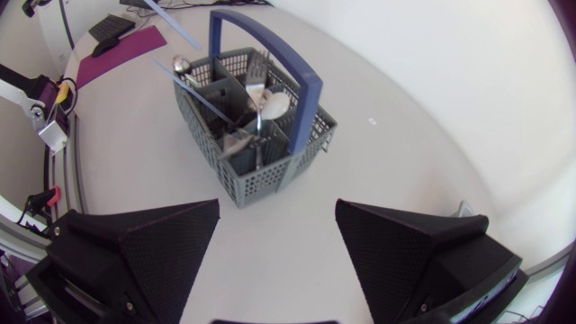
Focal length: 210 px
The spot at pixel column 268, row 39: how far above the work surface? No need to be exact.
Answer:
Measured up from the work surface, the spot at pixel column 268, row 39 is at 214 mm.
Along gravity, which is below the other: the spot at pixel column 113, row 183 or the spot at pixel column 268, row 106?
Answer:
The one that's lower is the spot at pixel column 113, row 183.
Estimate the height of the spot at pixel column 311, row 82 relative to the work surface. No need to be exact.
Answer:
Relative to the work surface, the height of the spot at pixel column 311, row 82 is 207 mm.
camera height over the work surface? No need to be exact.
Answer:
The camera is 300 mm above the work surface.
